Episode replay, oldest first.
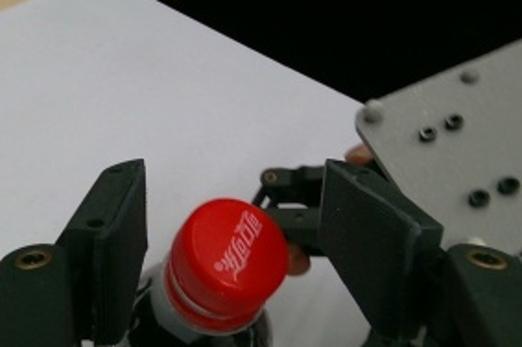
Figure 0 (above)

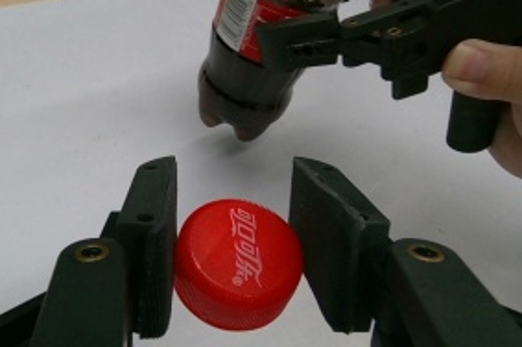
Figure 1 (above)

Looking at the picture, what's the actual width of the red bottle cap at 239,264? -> 28 mm
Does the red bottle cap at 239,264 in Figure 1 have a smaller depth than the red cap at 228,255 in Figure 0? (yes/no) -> yes
